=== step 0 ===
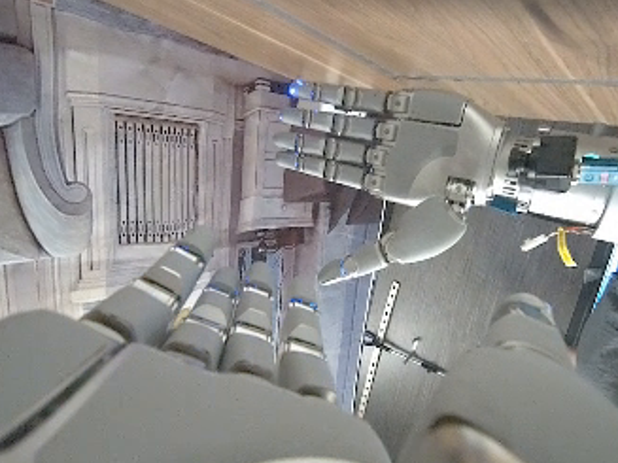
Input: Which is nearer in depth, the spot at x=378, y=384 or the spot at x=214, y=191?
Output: The spot at x=214, y=191
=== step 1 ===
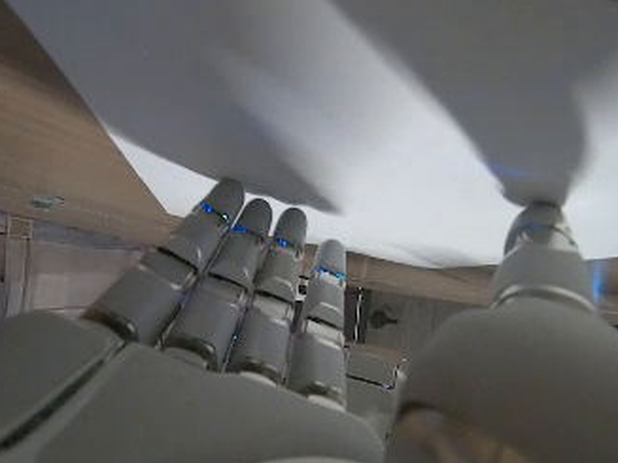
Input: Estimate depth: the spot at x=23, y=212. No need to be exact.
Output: 52 centimetres
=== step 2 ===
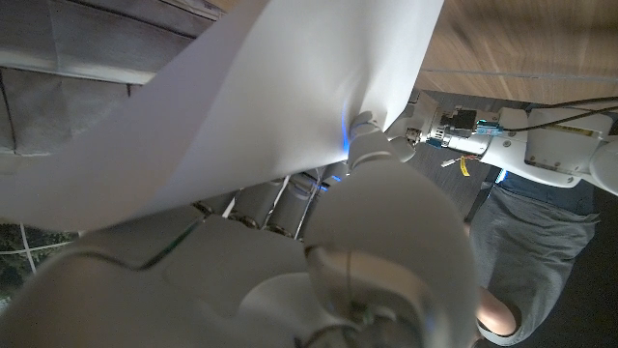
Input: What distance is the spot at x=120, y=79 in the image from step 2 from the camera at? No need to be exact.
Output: 47 centimetres
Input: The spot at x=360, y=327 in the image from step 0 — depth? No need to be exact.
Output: 107 centimetres
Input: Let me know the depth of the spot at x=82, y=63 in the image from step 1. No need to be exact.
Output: 11 centimetres
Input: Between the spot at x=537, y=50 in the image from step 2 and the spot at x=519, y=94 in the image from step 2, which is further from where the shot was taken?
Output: The spot at x=519, y=94 in the image from step 2
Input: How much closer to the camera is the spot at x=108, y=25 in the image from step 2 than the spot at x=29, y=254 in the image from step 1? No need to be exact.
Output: 16 centimetres
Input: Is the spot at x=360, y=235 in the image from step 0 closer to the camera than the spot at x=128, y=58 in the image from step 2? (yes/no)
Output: No
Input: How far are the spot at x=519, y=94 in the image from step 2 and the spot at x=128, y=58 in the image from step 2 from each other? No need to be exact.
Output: 90 centimetres
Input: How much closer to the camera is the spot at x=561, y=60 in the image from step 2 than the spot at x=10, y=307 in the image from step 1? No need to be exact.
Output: 25 centimetres
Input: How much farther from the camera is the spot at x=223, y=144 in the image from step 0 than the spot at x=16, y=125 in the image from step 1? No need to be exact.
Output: 61 centimetres
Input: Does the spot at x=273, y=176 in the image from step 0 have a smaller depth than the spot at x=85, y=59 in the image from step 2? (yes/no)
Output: No
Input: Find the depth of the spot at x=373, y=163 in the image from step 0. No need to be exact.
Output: 37 centimetres
